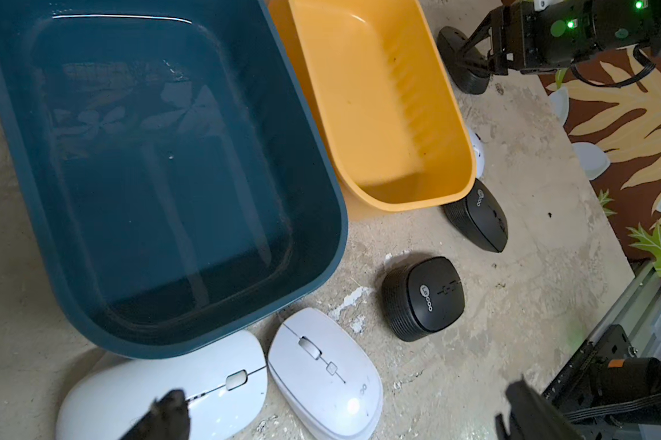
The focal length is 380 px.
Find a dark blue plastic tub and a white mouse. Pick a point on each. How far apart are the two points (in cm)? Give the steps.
Dark blue plastic tub: at (178, 180), depth ≈ 27.1 cm
White mouse: at (322, 368), depth ≈ 25.9 cm
Offset in the image plane ≈ 15.8 cm
Depth offset = 27.1 − 25.9 = 1.2 cm
Straight-line distance = √(offset in the image plane² + depth offset²) = √(15.8² + 1.2²) = 15.8 cm
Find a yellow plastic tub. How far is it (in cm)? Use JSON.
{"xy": [345, 7], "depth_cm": 41.1}
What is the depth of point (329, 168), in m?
0.27
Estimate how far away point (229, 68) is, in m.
0.32
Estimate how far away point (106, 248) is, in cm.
23.5
